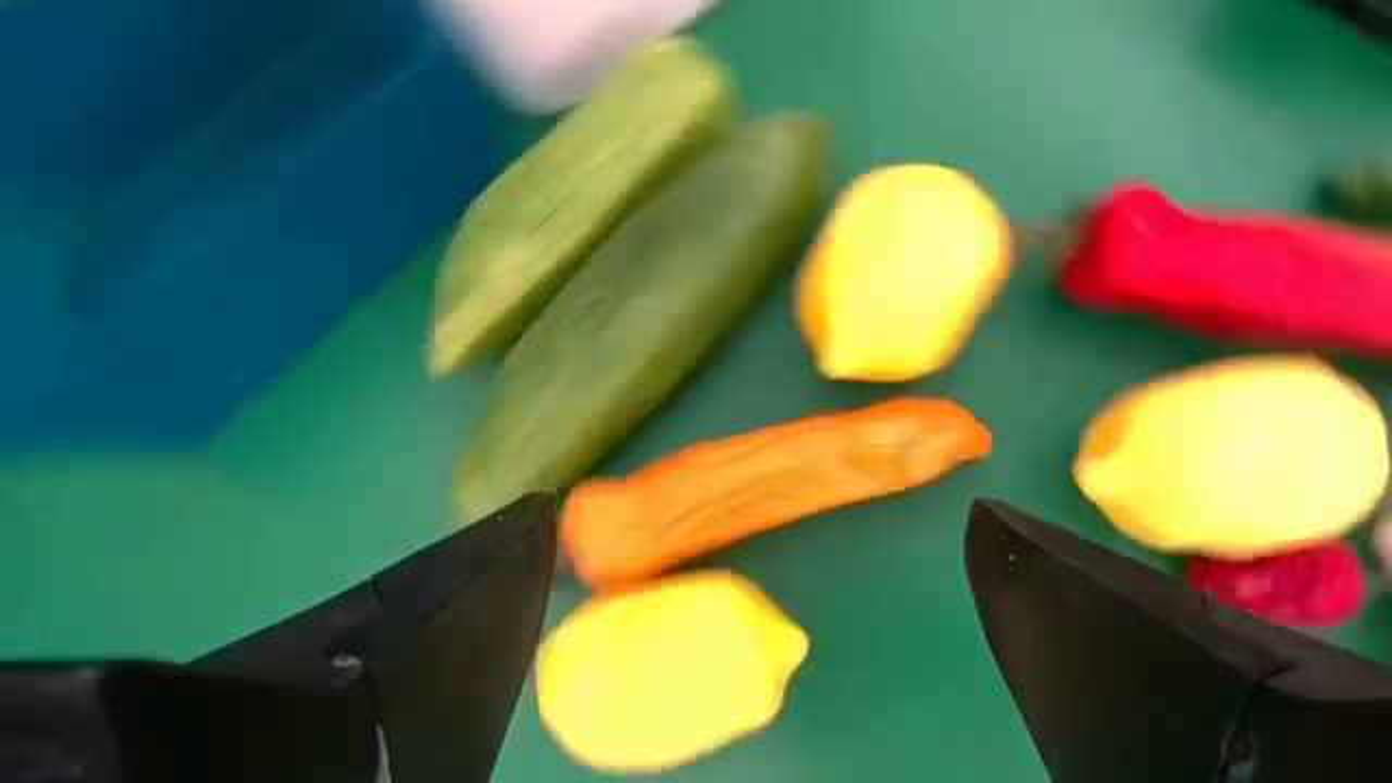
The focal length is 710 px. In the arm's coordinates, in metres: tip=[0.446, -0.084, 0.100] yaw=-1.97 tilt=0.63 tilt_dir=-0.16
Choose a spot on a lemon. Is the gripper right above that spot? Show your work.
Lemon: at (666, 662)
Where the gripper would land: (796, 551)
Offset right in the picture: about -0.029 m
Offset up in the picture: about -0.027 m
Picture right, in the arm's axes = (cos(yaw), sin(yaw)) = (cos(-1.97), sin(-1.97)) = (-0.389, -0.921)
Picture up, in the arm's axes = (-sin(yaw), cos(yaw)) = (0.921, -0.389)
Move = offset right * picture right + offset up * picture up = -0.029 * (-0.389, -0.921) + (-0.027) * (0.921, -0.389) = (-0.014, 0.037) m
New position = tip + move = (0.446, -0.084) + (-0.014, 0.037) = (0.432, -0.047) m
Distance to move = sqrt((-0.014)^2 + 0.037^2) = 0.040 m
Lined up (within 0.02 m)? 0.040 >= 0.02, so no
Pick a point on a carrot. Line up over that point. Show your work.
Carrot: at (762, 490)
Where the gripper would land: (796, 551)
Offset right in the picture: about -0.007 m
Offset up in the picture: about 0.013 m
Picture right, in the arm's axes = (cos(yaw), sin(yaw)) = (cos(-1.97), sin(-1.97)) = (-0.389, -0.921)
Picture up, in the arm's axes = (-sin(yaw), cos(yaw)) = (0.921, -0.389)
Move = offset right * picture right + offset up * picture up = -0.007 * (-0.389, -0.921) + 0.013 * (0.921, -0.389) = (0.015, 0.001) m
New position = tip + move = (0.446, -0.084) + (0.015, 0.001) = (0.461, -0.083) m
Distance to move = sqrt(0.015^2 + 0.001^2) = 0.015 m
Lined up before moving (within 0.02 m)? 0.015 < 0.02, so yes
